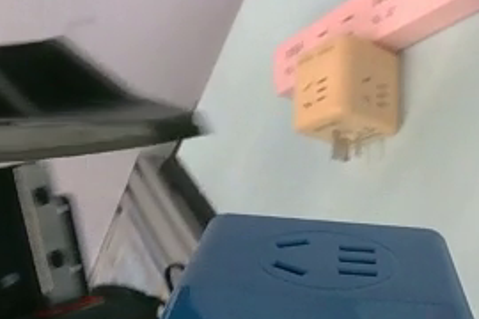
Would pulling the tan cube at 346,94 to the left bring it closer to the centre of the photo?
yes

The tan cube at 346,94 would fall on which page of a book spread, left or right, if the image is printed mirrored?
left

